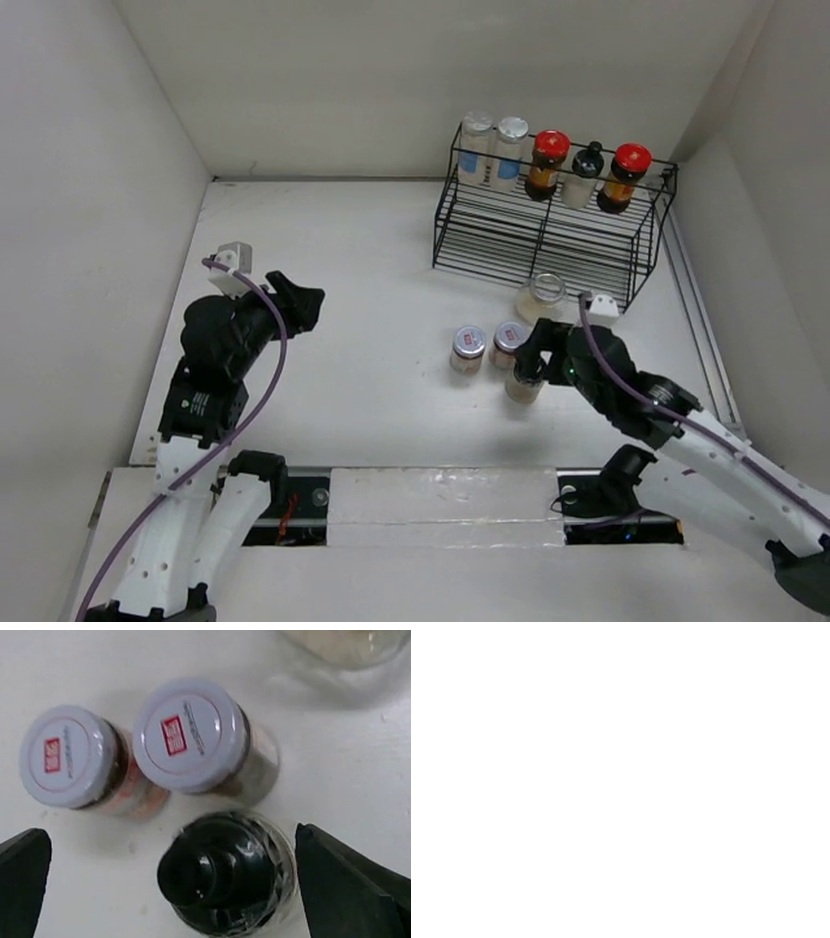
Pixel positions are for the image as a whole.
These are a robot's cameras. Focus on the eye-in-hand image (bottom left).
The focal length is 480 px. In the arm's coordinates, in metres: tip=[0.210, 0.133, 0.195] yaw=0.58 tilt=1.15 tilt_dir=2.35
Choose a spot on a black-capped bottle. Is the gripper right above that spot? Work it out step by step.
Black-capped bottle: at (224, 877)
Going straight down, the gripper lands at: (231, 849)
Offset right in the image ≈ 0.000 m
Offset up in the image ≈ -0.012 m
Image right, in the arm's axes = (cos(yaw), sin(yaw)) = (cos(0.58), sin(0.58)) = (0.836, 0.548)
Image up, in the arm's axes = (-sin(yaw), cos(yaw)) = (-0.548, 0.836)
Move = offset right × image right + offset up × image up = 0.000 × (0.836, 0.548) + (-0.012) × (-0.548, 0.836) = (0.007, -0.010) m
New position = tip + move = (0.210, 0.133) + (0.007, -0.010) = (0.217, 0.123) m
Length of the move = √(0.007² + (-0.010)²) = 0.012 m
Lined up (within 0.02 m)? 0.012 < 0.02, so yes
